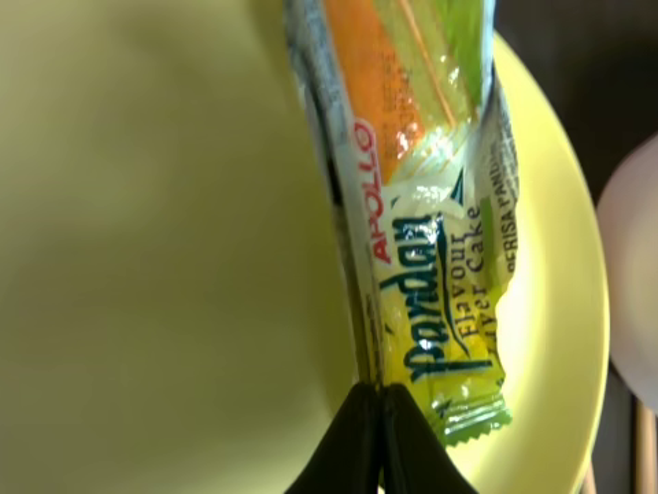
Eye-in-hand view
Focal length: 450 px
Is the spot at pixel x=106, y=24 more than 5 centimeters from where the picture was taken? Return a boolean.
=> True
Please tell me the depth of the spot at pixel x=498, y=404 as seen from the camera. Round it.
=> 0.11 meters.
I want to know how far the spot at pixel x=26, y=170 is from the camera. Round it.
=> 0.11 meters.
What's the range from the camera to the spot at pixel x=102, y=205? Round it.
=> 0.11 meters.
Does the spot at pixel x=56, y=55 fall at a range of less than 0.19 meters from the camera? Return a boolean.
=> True
